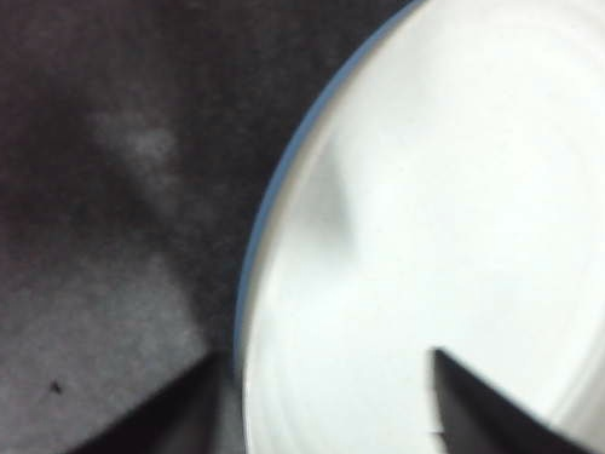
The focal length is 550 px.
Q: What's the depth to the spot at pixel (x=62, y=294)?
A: Roughly 6 inches.
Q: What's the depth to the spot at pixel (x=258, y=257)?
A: Roughly 5 inches.
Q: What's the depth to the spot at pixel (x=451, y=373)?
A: Roughly 4 inches.
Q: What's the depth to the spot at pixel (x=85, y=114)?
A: Roughly 5 inches.
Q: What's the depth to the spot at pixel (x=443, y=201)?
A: Roughly 7 inches.
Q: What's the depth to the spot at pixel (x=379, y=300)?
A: Roughly 7 inches.
